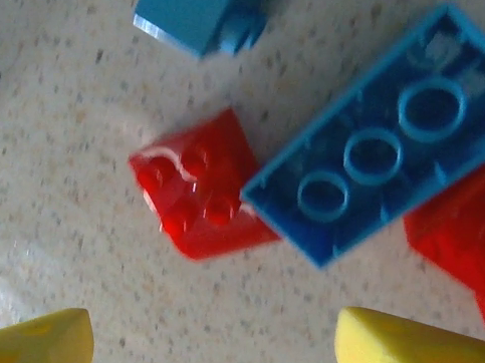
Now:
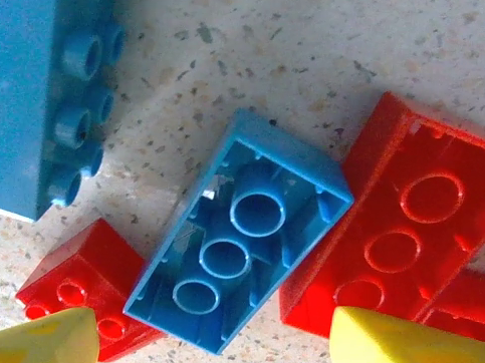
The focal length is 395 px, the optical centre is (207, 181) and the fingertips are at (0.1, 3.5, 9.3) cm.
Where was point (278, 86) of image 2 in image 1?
out of view
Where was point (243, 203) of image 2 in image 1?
[419, 97]
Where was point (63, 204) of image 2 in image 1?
[230, 52]
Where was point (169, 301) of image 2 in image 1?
[285, 198]
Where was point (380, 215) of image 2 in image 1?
out of view
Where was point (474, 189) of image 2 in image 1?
out of view
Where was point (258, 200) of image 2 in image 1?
[436, 97]
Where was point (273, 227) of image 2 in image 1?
[443, 132]
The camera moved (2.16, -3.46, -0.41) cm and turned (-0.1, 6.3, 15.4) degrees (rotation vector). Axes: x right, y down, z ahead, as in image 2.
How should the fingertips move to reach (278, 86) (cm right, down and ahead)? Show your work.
In image 1: out of view, so can't triangulate
Depth by eye ≈ 10.1 cm
Right of the camera = (x - centre x) * depth / focal length = (278 - 207) * 10.1 / 395 = 1.8 cm
Down from the camera = (y - centre y) * depth / focal length = (86 - 181) * 10.1 / 395 = -2.4 cm
From the fingertips = (right, down, depth) - fingertips = (1.8, -2.4, 10.1) - (0.1, 3.5, 9.3) = (1.7, -5.9, 0.8) cm
Between the fingers? no
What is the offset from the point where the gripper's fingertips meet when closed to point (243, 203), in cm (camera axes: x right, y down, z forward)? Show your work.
In image 1: (419, 97)
Lens distortion: small
With the camera's turn undone = (419, 97) rotated by (0.1, -6.3, -15.4) degrees = (339, 55)
Shift in y = 55 - 203 = -148 px
Pixels from centre = 55 - 181 = -126 px
Depth = (focal length * move down - pixels from centre * move ahead) / shift = (395 * (-3.46) - (-126) * (-0.41)) / (-148) = (-1366.7 - 51.66) / (-148) = -1418.36 / (-148) = 9.6 cm
Right of the camera = (x - centre x) * depth / focal length = (243 - 207) * 9.6 / 395 = 0.9 cm
Down from the camera = (y - centre y) * depth / focal length = (203 - 181) * 9.6 / 395 = 0.5 cm
From the fingertips = (right, down, depth) - fingertips = (0.9, 0.5, 9.6) - (0.1, 3.5, 9.3) = (0.8, -3.0, 0.3) cm
Between the fingers? no
